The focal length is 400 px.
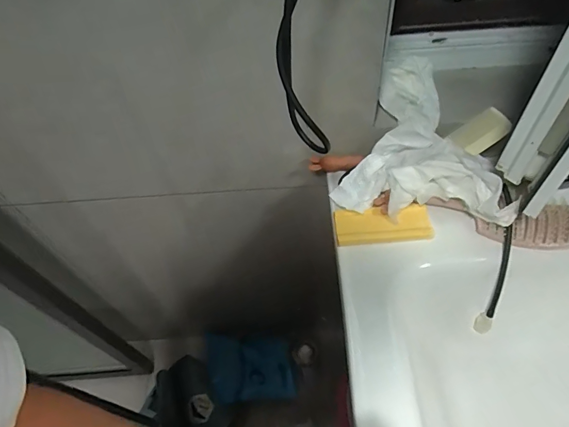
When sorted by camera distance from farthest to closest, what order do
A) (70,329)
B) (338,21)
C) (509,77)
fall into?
(70,329)
(509,77)
(338,21)

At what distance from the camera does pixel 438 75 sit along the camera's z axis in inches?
23.51

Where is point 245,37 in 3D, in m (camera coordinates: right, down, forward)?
(-0.045, -0.205, 0.458)

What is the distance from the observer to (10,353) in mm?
277

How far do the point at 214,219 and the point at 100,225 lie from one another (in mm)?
222

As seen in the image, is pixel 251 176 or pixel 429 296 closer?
pixel 429 296

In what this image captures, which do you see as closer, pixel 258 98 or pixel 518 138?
pixel 518 138

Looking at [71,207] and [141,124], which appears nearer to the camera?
[141,124]

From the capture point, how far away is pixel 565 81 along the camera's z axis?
0.35m

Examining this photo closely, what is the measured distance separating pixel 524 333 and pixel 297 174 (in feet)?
1.32

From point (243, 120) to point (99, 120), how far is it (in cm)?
20.6

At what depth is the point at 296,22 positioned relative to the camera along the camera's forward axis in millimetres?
422

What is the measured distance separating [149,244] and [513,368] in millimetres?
729

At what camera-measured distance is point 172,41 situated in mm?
471

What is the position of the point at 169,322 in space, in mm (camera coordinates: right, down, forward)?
(-359, 341, 1251)

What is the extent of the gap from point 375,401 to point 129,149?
502mm

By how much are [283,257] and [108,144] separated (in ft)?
1.93

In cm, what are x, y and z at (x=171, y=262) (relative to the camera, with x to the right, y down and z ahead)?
(-28.2, 12.1, 99.7)

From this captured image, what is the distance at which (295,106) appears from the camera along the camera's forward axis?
0.39 metres

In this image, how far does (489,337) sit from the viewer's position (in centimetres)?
55.4

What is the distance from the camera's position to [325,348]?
1.33 metres

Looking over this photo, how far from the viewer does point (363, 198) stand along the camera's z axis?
551 millimetres

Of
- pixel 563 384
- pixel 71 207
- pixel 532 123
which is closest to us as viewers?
pixel 532 123
